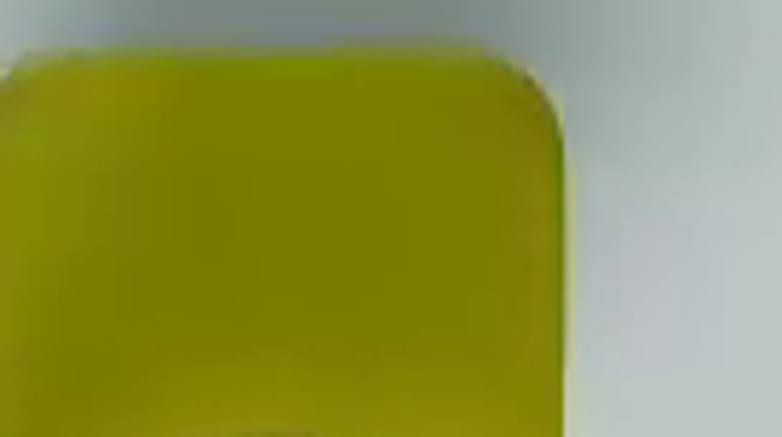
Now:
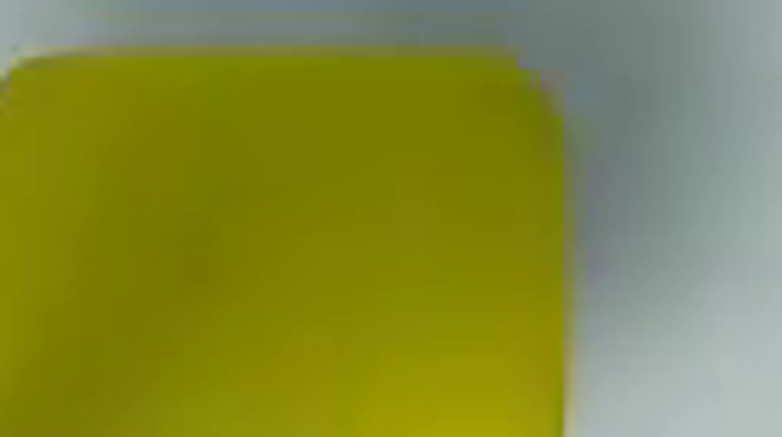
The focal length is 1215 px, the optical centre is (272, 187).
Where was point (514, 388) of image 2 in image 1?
moved
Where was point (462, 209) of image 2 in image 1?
moved
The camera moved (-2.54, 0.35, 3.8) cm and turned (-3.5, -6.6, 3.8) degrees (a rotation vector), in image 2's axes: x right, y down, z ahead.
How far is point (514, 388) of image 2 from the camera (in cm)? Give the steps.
Same point in image 1: it moved, so can't triangulate
Estimated depth: about 9.1 cm
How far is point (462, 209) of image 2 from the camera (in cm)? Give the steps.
Same point in image 1: it moved, so can't triangulate
Estimated depth: about 9.2 cm
